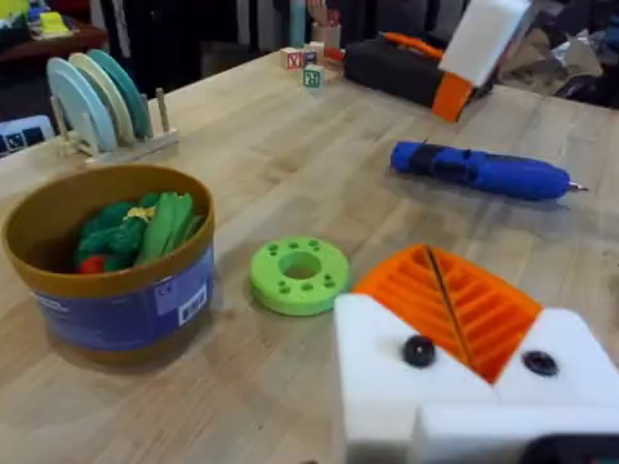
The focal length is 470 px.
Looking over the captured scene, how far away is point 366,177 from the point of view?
1.930ft

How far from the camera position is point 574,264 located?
46.5 cm

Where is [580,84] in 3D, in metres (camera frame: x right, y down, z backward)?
(0.846, -0.460, -1.458)

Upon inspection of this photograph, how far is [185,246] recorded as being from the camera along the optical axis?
300 millimetres

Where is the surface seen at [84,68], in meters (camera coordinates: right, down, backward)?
(-0.255, -0.185, -0.539)

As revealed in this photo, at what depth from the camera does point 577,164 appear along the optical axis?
646 millimetres

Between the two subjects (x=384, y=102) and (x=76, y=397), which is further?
(x=384, y=102)

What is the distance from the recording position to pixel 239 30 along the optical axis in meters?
2.877

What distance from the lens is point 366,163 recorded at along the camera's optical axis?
61.7 centimetres

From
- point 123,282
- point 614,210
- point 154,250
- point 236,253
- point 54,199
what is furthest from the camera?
point 614,210

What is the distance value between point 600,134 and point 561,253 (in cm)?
37.0

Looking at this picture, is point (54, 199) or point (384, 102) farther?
point (384, 102)

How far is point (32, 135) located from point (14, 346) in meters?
1.293

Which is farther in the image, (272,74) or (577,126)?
(272,74)

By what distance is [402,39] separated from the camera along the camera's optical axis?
2.782 feet

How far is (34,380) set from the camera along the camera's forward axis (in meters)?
0.331

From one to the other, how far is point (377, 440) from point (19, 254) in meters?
0.311

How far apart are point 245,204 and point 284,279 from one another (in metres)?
0.153

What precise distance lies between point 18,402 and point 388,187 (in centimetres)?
42.2

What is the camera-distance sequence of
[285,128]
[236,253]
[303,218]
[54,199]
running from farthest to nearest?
[285,128] > [303,218] > [236,253] > [54,199]

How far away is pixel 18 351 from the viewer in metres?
0.351

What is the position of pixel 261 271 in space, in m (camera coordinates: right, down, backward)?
(-0.042, 0.034, -0.405)

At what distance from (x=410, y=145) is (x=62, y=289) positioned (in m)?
0.431
